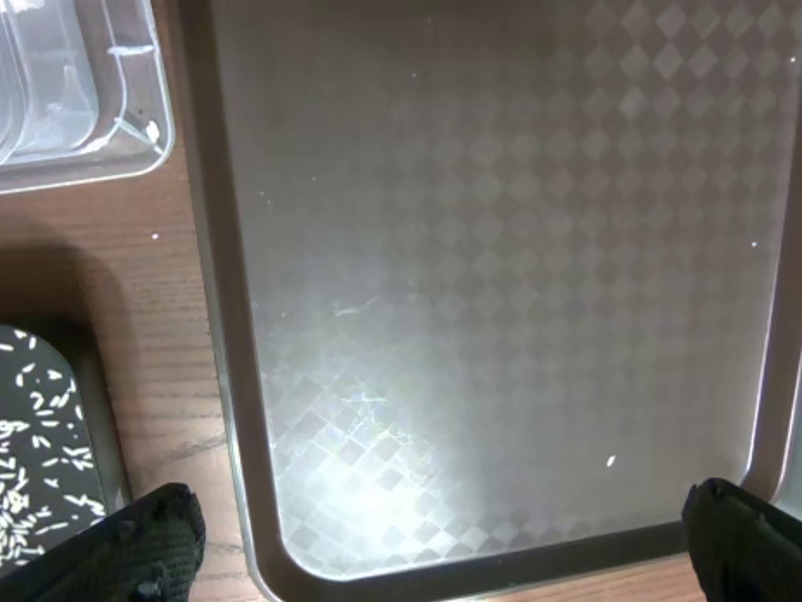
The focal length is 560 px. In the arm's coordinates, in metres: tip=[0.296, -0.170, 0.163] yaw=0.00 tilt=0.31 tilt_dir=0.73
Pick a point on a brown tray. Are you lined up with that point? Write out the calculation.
Brown tray: at (514, 192)
Going straight down, the gripper lands at: (350, 296)
Error right in the picture ≈ 0.076 m
Error up in the picture ≈ 0.046 m
Picture right, in the arm's axes = (cos(yaw), sin(yaw)) = (cos(0.00), sin(0.00)) = (1.000, 0.000)
Picture up, in the arm's axes = (-sin(yaw), cos(yaw)) = (0.000, 1.000)
Move = error right * picture right + error up * picture up = 0.076 * (1.000, 0.000) + 0.046 * (0.000, 1.000) = (0.076, 0.046) m
Goal = tip + move = (0.296, -0.170) + (0.076, 0.046) = (0.372, -0.124) m
Distance to move = sqrt(0.076^2 + 0.046^2) = 0.089 m
Lined up (within 0.02 m)? 0.089 >= 0.02, so no
